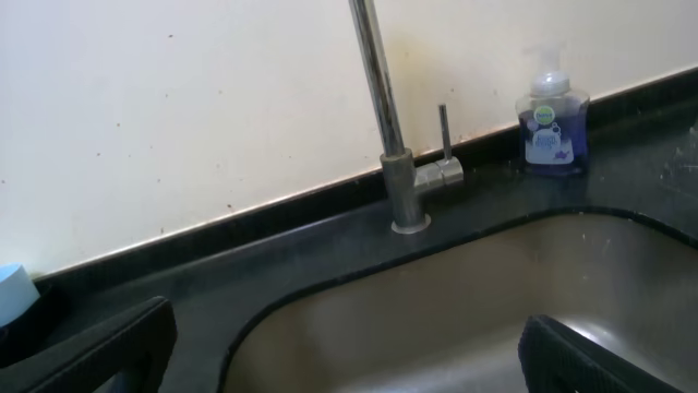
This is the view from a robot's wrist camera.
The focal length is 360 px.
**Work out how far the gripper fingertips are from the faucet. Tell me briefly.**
Distance from the fingertips to the faucet: 0.301 m.

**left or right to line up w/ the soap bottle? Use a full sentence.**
To reach the soap bottle, the hand has to go right.

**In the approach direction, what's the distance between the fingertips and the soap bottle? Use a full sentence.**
Along the gripper's pointing direction, the soap bottle lies ahead of the fingertips by 0.337 m.

